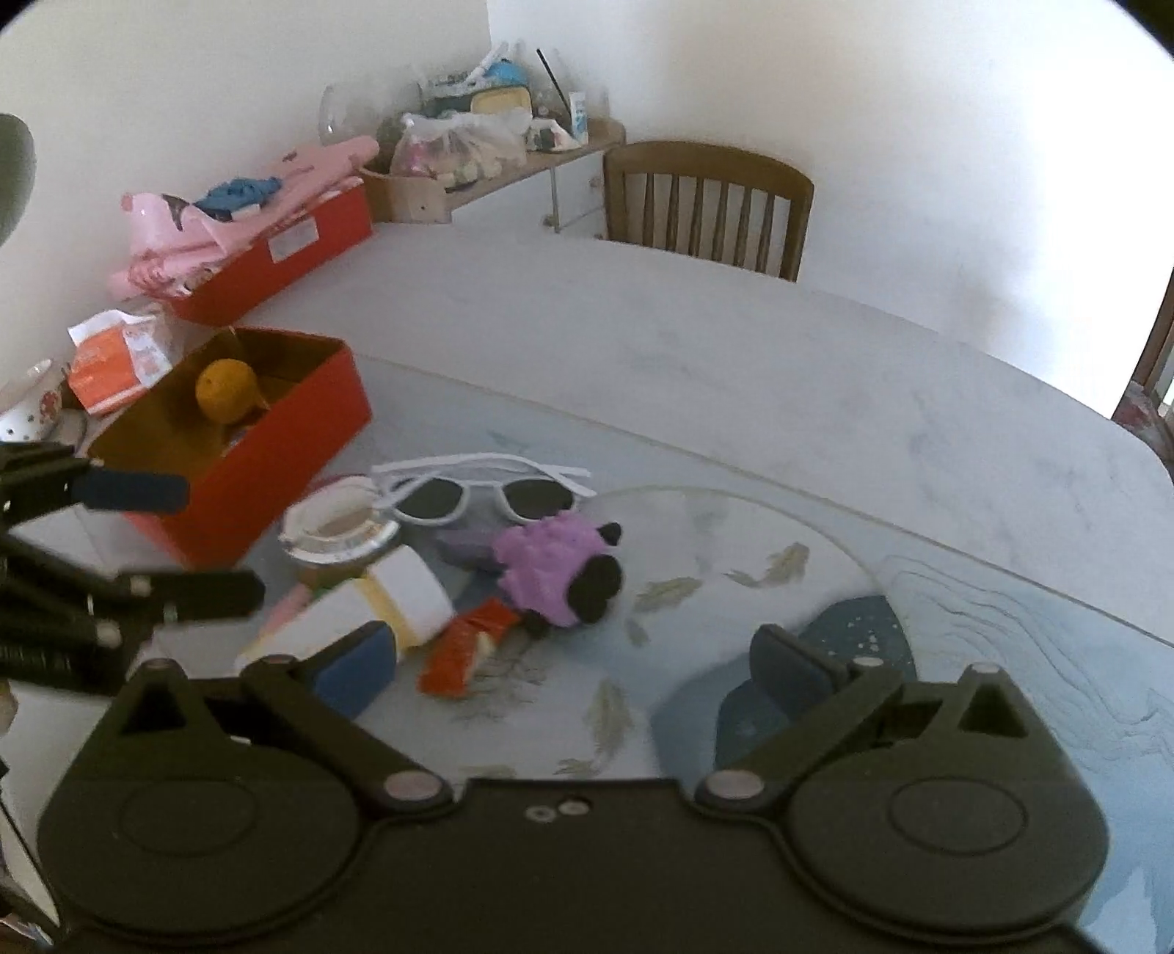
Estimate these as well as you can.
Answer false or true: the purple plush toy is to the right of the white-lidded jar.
true
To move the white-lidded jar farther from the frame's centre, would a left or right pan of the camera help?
right
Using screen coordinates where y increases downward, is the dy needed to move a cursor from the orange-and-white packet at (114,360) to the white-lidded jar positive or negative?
positive
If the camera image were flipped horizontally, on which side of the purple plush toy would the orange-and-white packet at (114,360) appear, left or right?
right
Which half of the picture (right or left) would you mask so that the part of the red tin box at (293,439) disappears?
left
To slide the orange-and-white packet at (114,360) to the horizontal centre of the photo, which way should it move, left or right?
right
